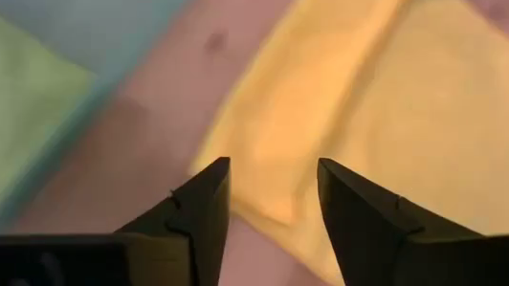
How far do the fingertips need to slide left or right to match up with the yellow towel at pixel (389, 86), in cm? 11.1 cm to the right
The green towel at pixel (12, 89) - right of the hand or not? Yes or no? No
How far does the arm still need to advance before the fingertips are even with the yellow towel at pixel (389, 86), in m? Roughly 0.159 m
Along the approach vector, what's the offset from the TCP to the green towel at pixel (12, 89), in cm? Roughly 4.1 cm
